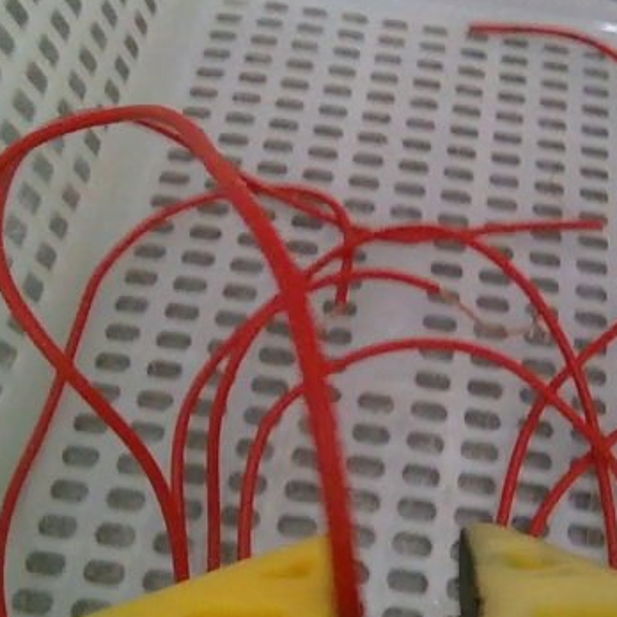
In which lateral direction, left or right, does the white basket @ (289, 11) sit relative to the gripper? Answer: left
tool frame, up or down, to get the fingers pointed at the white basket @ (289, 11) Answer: up
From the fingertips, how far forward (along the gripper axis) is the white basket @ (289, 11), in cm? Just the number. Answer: 22.3
